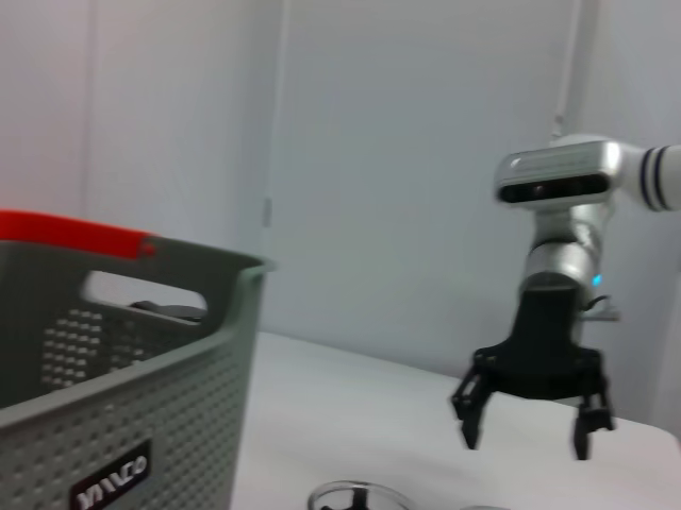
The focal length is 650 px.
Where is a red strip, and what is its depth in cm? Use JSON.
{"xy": [69, 227], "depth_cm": 52.8}
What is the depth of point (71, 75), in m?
0.58
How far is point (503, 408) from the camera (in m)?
0.81
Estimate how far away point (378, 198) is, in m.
0.94
